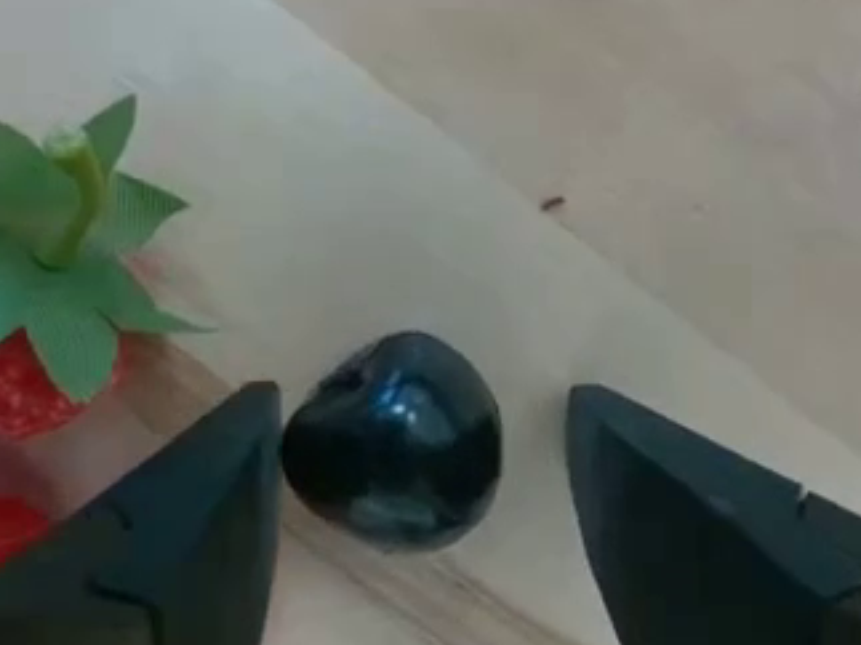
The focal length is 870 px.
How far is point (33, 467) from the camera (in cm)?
12.2
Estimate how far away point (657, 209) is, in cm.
10.5
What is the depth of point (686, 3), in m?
0.101
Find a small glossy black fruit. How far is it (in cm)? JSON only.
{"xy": [393, 443], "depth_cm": 9.5}
